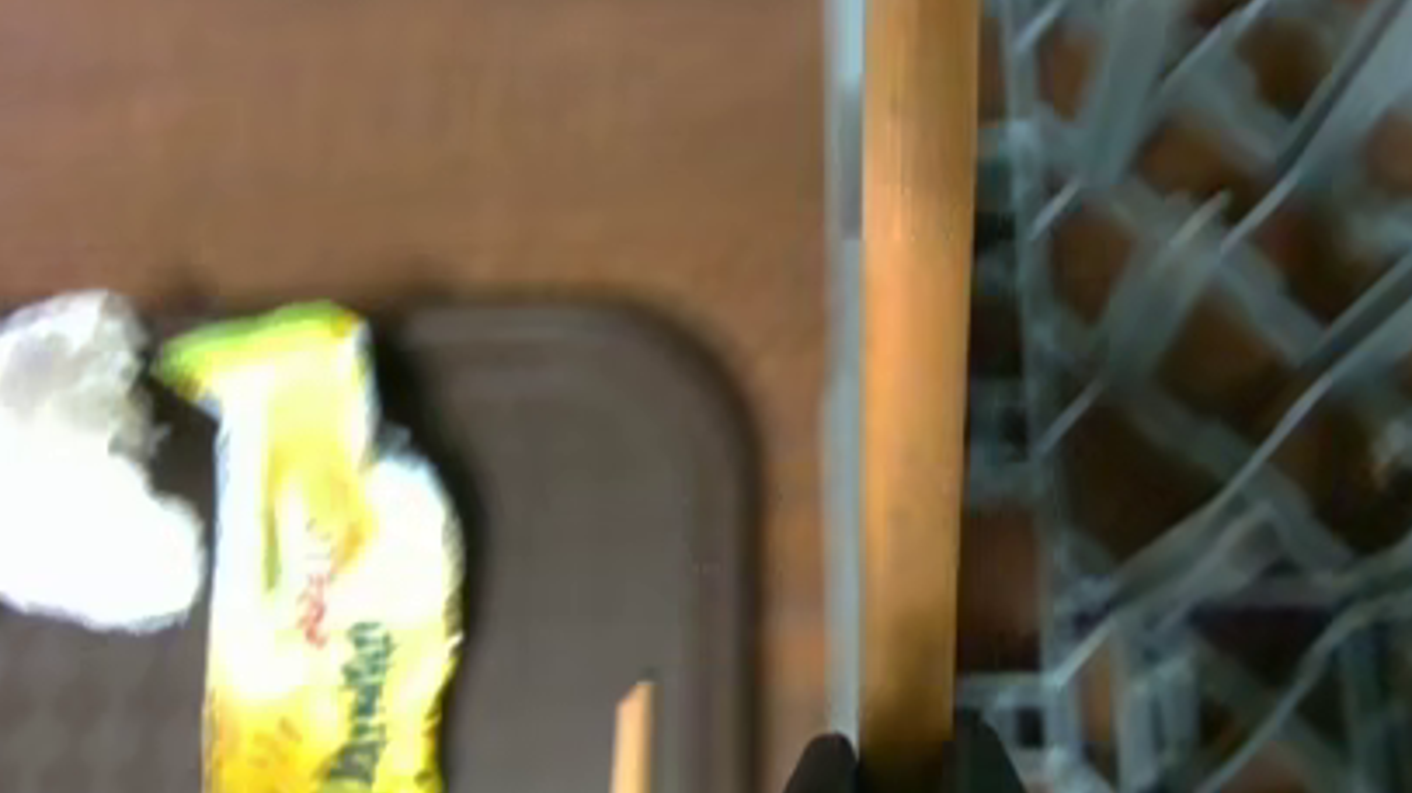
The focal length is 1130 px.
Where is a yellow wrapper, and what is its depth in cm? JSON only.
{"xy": [335, 631], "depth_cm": 25.3}
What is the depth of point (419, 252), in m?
0.29
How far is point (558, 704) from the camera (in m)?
0.26
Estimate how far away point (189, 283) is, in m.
0.29
